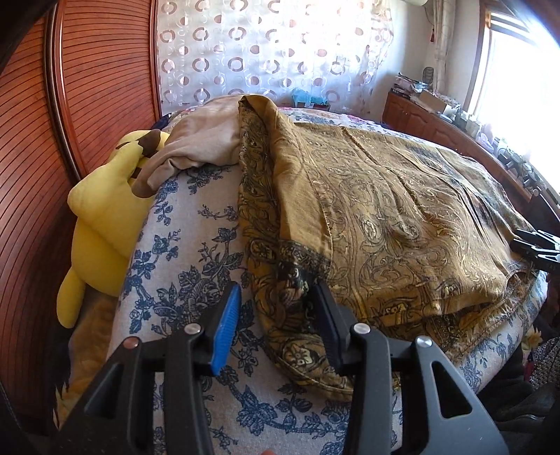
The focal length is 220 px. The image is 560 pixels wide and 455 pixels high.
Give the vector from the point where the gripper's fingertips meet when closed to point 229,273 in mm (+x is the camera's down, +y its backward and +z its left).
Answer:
(-9, -2, 31)

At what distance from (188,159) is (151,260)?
0.110 m

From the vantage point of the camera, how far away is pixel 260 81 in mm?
1624

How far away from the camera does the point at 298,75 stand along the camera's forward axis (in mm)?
1613

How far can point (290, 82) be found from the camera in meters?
1.665

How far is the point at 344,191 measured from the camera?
174 millimetres

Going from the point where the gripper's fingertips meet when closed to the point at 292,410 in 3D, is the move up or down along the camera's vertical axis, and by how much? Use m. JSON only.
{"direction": "down", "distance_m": 0.055}

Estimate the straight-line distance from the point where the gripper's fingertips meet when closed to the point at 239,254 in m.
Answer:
0.035

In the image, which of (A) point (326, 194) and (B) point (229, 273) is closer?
(B) point (229, 273)

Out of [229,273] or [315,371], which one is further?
[229,273]

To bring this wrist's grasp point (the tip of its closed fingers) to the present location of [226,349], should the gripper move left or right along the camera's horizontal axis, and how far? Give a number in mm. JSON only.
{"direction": "left", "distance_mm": 21}

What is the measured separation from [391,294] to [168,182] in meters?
0.214

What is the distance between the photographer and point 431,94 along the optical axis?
124.0 centimetres

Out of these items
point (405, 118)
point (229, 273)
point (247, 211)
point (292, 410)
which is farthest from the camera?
point (405, 118)

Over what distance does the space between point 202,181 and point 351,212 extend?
141mm

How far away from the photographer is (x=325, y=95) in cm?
176.3

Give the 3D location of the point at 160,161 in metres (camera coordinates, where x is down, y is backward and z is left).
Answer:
(-0.071, -0.185, 0.118)

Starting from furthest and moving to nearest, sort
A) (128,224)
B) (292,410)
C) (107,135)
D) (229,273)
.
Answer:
(107,135) → (128,224) → (229,273) → (292,410)

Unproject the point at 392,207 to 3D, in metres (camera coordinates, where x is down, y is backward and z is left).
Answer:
(-0.022, -0.170, -0.101)

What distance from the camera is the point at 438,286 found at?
0.349ft

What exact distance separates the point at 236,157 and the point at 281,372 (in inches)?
7.74

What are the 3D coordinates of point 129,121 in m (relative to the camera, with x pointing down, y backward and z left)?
(-0.478, -0.672, 0.640)

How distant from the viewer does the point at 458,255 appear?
0.400 ft

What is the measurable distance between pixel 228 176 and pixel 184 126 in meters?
0.130

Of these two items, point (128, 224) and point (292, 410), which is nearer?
point (292, 410)

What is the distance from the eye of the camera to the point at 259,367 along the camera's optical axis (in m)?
0.096

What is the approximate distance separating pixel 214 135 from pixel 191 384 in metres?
0.220
